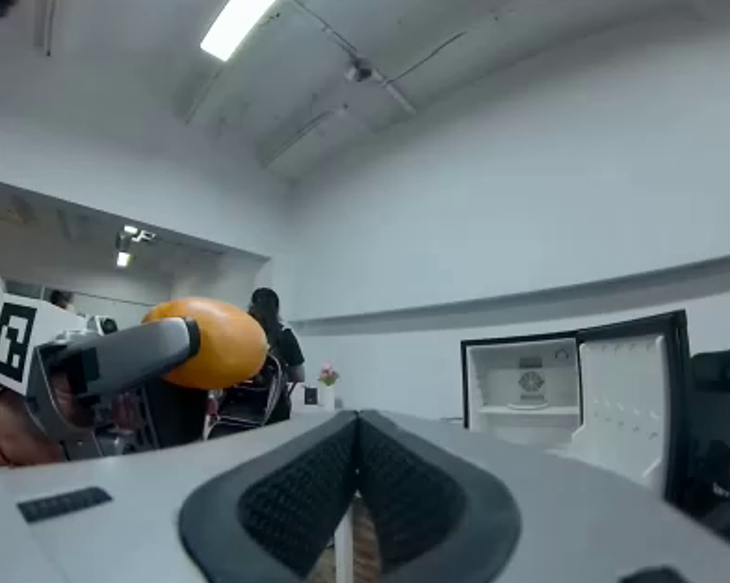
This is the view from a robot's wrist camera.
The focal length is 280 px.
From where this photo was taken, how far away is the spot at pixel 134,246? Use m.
4.40
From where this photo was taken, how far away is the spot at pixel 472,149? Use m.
1.71
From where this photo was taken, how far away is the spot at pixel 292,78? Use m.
1.95
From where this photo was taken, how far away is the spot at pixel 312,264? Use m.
2.65
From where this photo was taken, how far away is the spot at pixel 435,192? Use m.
1.87
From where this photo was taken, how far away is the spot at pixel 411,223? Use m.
1.97
